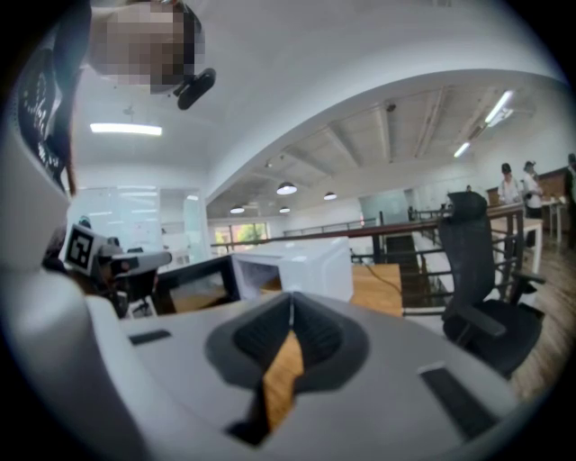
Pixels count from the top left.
- Camera-to-microwave at pixel (297, 266) range? Use a full sentence.
- The distance between the lens and the microwave at pixel (297, 266) is 30 cm.
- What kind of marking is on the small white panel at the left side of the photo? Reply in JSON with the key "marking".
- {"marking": "black-and-white square fiducial marker"}
- Say how far the microwave at pixel (297, 266) is from point (364, 224). Use a full sentence.
- Between the microwave at pixel (297, 266) and point (364, 224), the distance is 572 cm.
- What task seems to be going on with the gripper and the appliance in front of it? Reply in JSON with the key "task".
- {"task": "using a gripper around a white microwave with its door open"}
- Measure the straight-line distance from point (292, 113) to point (196, 269). Tell me briefly.
- The distance from point (292, 113) to point (196, 269) is 170 cm.
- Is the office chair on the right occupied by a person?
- No, it's empty.
- distance from point (292, 216) to point (306, 215)? Tell me briefly.
- Point (292, 216) and point (306, 215) sit about 70 cm from each other.
